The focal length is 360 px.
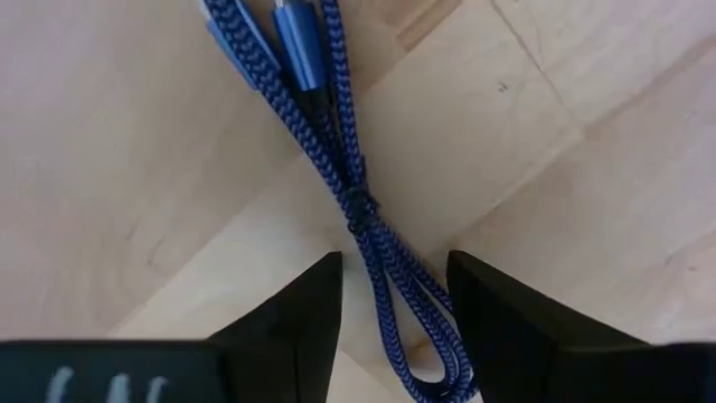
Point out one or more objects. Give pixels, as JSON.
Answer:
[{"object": "purple-blue braided cable", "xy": [358, 213]}]

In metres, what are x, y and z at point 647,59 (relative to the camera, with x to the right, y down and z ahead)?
(0.061, -0.030, 0.076)

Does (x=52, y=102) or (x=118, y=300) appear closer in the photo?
(x=52, y=102)

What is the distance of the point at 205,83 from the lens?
0.077 m

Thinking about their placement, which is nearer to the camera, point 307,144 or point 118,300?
point 307,144

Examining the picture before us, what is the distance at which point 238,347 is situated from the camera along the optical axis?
3.8 cm

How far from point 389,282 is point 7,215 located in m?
0.099

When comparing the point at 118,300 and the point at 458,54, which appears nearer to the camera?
the point at 458,54

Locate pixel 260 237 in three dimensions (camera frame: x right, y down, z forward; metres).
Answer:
(-0.025, 0.009, 0.092)

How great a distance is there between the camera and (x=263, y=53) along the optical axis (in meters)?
0.069

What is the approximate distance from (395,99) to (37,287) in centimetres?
11.0

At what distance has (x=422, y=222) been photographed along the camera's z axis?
3.58 inches

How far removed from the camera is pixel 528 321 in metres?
0.063

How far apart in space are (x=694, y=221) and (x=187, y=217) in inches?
5.06

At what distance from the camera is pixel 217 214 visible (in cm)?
9.0

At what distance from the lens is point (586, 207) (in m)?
0.089

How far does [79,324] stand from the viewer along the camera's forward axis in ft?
0.342

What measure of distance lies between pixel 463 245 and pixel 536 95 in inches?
1.56
